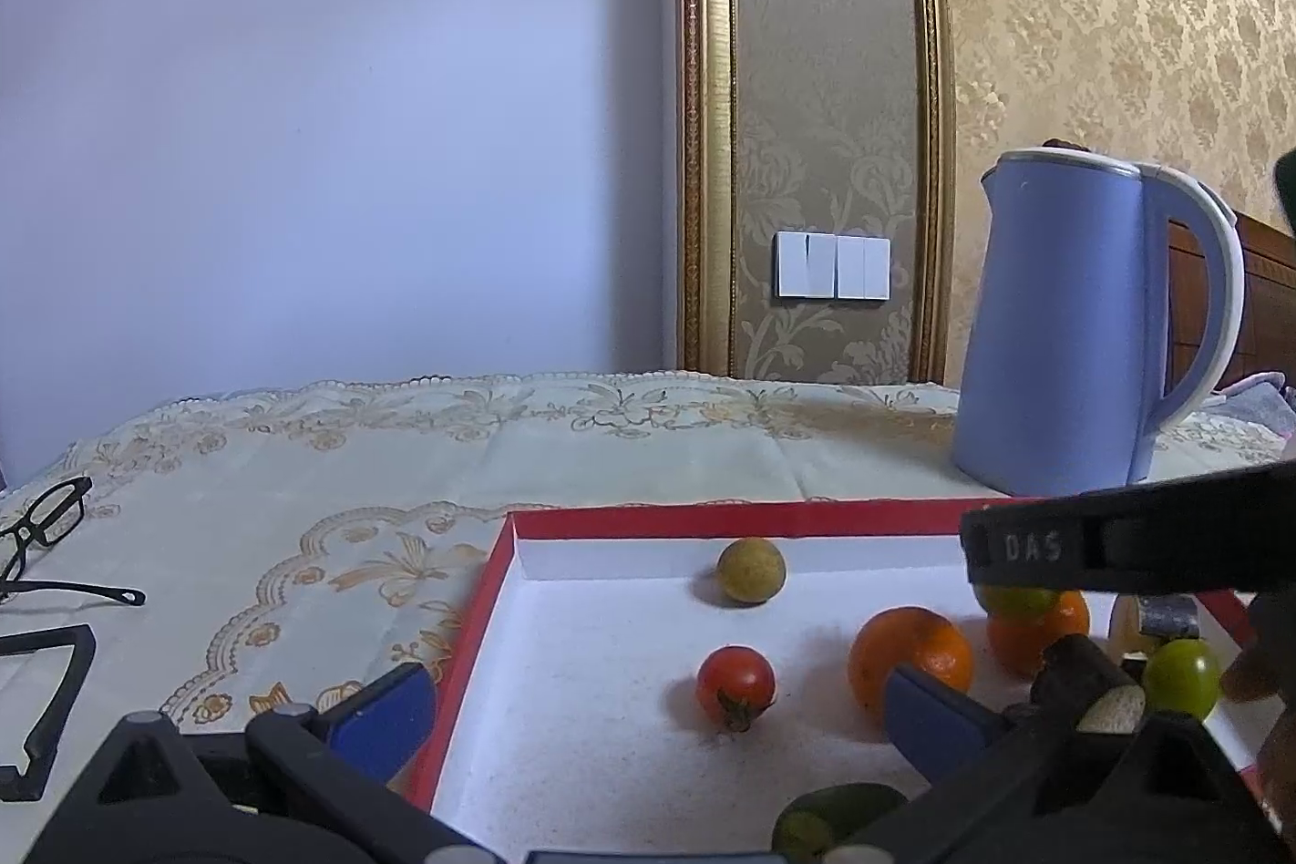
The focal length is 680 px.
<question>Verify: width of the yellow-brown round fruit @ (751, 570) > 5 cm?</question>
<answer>no</answer>
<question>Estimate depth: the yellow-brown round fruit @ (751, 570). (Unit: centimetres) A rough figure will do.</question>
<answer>It's roughly 28 cm from the lens.</answer>
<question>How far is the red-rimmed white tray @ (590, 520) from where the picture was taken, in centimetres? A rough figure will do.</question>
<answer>It's about 30 cm away.</answer>
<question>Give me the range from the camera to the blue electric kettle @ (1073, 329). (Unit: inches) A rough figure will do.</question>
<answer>Maybe 14 in.</answer>
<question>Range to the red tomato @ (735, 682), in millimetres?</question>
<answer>The camera is 215 mm from the red tomato @ (735, 682).</answer>
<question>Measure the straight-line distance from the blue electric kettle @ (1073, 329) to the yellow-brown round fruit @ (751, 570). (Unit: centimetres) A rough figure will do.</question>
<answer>About 26 cm, straight-line.</answer>
